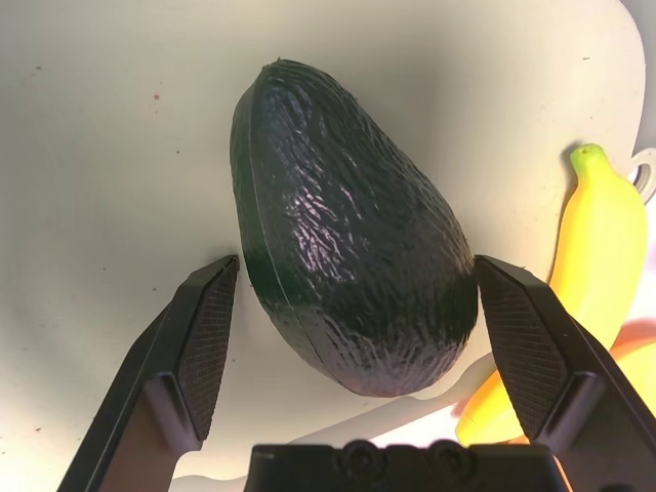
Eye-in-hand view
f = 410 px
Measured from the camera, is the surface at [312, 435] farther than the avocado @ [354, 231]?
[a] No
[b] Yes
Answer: b
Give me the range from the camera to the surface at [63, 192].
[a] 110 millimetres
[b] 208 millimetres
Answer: a
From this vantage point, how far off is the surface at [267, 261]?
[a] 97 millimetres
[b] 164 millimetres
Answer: a
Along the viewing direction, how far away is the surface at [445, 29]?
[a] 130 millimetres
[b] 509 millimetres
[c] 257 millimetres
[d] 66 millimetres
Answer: a
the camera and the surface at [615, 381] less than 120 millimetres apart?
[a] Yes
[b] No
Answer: a
